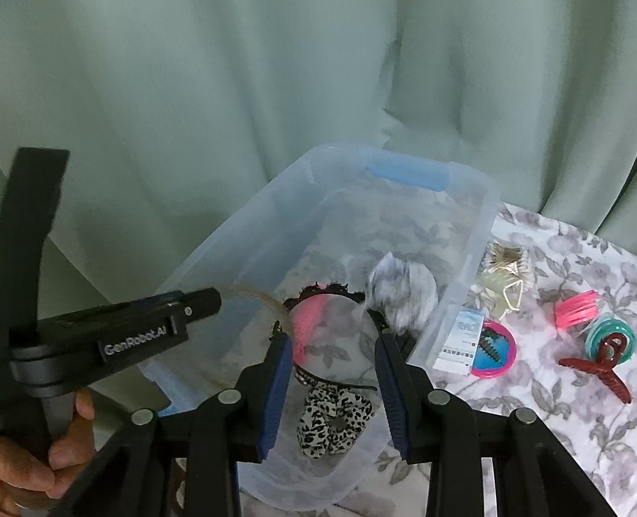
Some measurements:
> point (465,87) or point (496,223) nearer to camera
It looks like point (465,87) is nearer.
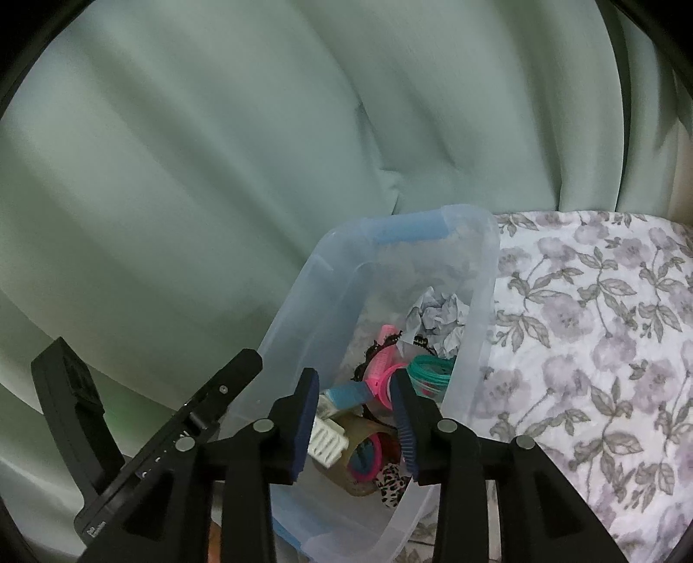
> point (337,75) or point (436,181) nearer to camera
It looks like point (337,75) is nearer.
